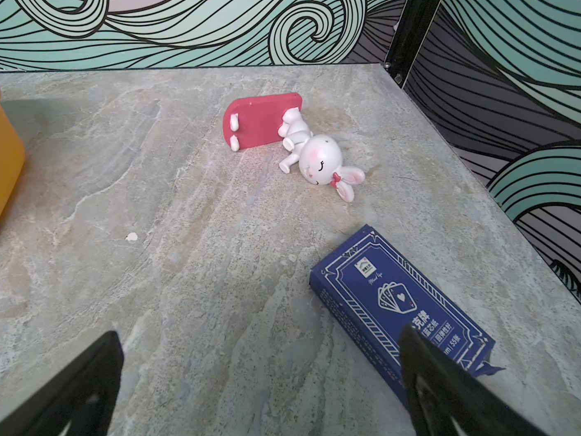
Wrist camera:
<question>Relative to the gripper, how far over to the left or right is the red board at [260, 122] in cm? Tell me briefly.</question>
<answer>Approximately 0.5 centimeters right.</answer>
<question>Tell me the along-axis distance from the gripper's tips to the dark blue card packet. Give it in cm. Tell me briefly.</question>
<answer>6.6 centimeters in the pointing direction.</answer>
<question>From the tips of the fingers, how far forward along the approach axis is the red board in cm? Tell me briefly.</question>
<answer>Approximately 20.6 centimeters.</answer>
